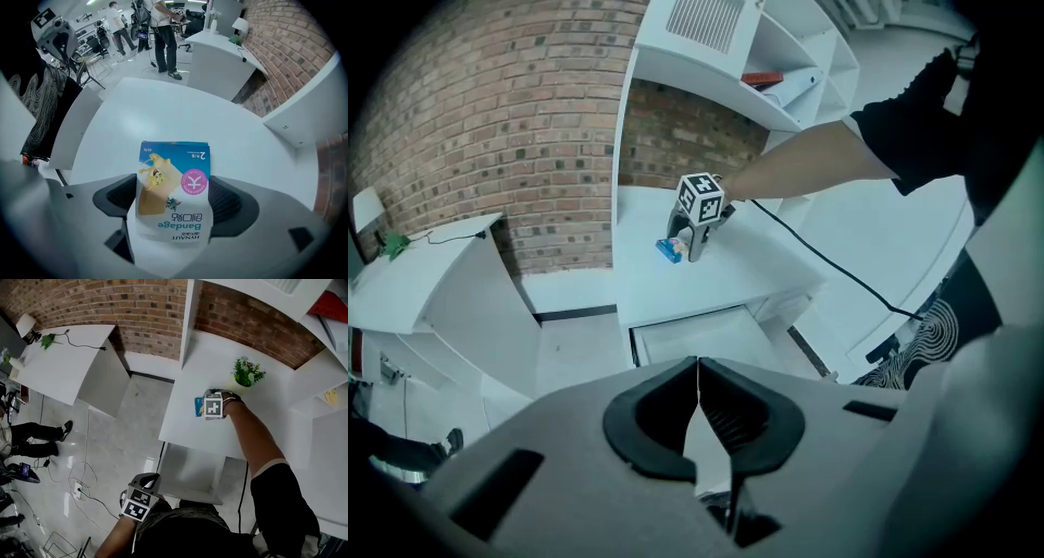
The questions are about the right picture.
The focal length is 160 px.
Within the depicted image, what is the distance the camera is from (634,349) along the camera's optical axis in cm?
36.3

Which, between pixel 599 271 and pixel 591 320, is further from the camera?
pixel 591 320

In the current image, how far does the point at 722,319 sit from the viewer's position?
0.50m

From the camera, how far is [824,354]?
1.01m

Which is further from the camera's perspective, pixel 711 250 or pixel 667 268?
pixel 711 250

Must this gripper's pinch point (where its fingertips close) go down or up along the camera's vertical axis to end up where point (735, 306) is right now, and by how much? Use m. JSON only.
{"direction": "down", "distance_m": 0.045}

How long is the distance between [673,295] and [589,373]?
85.5cm

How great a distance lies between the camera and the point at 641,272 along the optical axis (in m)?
0.35

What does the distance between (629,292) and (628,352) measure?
0.578 ft

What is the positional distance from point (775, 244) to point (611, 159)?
2.658 ft

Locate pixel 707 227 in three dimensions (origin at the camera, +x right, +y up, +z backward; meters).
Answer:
(0.026, 0.113, -0.369)

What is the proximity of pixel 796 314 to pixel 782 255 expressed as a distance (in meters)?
0.56

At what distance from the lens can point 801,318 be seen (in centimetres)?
118.3

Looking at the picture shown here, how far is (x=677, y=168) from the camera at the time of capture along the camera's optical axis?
2.314ft

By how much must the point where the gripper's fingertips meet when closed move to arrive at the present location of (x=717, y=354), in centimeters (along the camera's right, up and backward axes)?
(5.4, -17.9, -34.9)

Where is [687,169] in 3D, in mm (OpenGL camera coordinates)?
(-47, 524, -725)

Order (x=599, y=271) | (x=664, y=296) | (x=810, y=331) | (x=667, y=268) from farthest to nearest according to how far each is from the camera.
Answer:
(x=810, y=331) > (x=599, y=271) > (x=667, y=268) > (x=664, y=296)

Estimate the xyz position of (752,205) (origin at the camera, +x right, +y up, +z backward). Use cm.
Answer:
(31.4, 38.6, -84.4)

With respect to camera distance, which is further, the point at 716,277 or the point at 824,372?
the point at 824,372

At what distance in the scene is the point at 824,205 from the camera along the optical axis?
912 mm

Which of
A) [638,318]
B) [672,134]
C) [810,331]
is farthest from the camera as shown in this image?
[810,331]

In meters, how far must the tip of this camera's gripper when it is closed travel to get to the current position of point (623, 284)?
0.25

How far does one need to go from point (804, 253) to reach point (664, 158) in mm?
817

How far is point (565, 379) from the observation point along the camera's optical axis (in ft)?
2.18

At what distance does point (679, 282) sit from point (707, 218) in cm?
14.9

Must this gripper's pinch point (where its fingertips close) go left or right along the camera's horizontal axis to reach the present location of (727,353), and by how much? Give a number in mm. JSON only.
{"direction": "right", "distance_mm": 85}

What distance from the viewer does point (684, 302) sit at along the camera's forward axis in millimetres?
311
